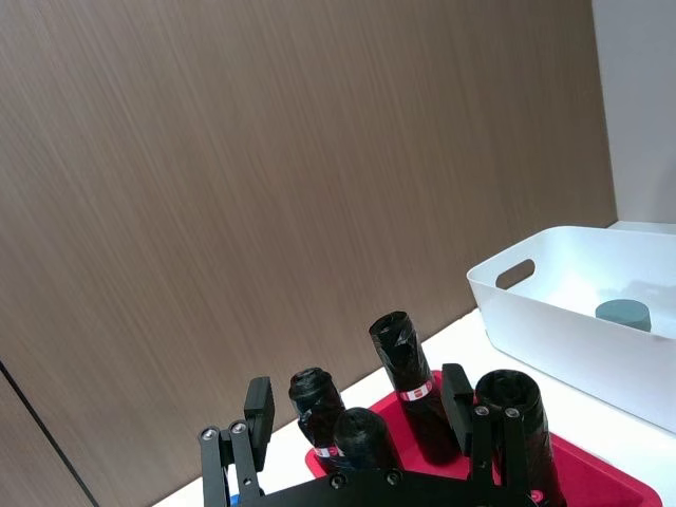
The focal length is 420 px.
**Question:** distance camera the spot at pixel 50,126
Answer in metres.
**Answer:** 0.42 m

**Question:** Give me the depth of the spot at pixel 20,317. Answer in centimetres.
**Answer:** 43 cm

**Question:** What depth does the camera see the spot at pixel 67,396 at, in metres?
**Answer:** 0.46 m

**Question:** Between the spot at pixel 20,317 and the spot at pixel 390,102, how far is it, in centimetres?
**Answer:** 52 cm

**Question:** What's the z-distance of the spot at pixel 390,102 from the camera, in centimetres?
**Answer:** 59 cm

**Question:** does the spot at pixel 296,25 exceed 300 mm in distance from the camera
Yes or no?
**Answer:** Yes

